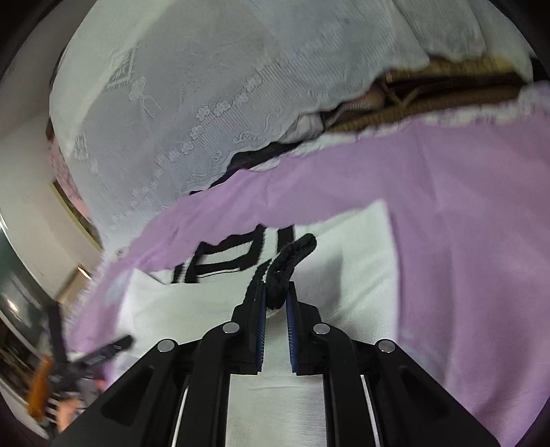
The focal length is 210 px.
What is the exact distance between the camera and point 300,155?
389 mm

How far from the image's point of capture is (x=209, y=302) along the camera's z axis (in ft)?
0.733

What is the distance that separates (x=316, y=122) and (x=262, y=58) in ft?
0.693

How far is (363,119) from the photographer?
1.317ft

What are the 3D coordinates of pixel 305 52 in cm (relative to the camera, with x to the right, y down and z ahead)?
(6.2, -39.1, 32.8)

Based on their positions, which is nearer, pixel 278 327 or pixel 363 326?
pixel 363 326

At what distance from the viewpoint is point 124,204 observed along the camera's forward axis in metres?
0.747

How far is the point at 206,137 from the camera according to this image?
54.9 centimetres

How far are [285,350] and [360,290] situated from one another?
0.235 ft

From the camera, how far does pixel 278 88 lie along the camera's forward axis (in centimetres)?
41.3

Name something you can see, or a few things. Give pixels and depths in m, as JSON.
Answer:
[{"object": "black-and-white sleeve cuff", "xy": [287, 265], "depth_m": 0.125}]

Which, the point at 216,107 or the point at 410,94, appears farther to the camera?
the point at 216,107

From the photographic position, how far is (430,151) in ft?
0.624

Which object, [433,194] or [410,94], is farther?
[410,94]

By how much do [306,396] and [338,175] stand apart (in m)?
0.258

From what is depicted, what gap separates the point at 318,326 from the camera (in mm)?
79

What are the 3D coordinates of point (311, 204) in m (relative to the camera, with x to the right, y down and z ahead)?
(0.045, -0.038, 0.275)

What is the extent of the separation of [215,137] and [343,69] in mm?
390
